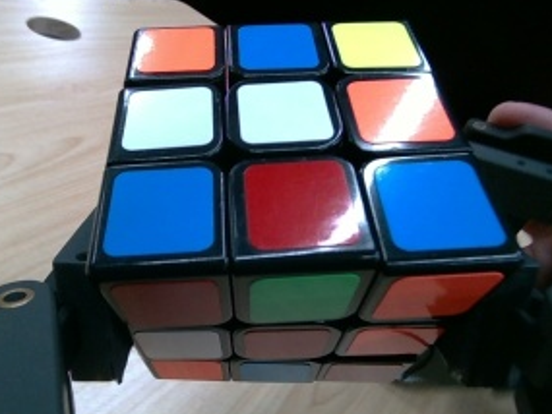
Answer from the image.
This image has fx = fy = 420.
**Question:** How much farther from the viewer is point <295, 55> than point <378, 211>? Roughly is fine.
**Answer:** It's 21 millimetres deeper.

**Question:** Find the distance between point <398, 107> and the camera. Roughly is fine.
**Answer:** Somewhere near 85 millimetres.

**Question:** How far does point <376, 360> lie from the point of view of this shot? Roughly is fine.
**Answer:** Roughly 100 millimetres.

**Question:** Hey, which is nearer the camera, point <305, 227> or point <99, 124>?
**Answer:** Point <305, 227>, by the look of it.

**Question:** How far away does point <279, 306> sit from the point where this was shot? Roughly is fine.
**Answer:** Close to 75 millimetres.

